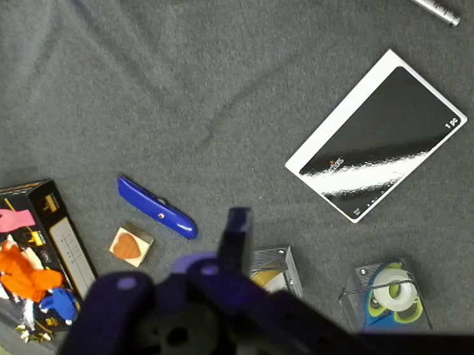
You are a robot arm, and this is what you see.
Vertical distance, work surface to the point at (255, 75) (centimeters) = 0.0
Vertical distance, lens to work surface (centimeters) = 56.2
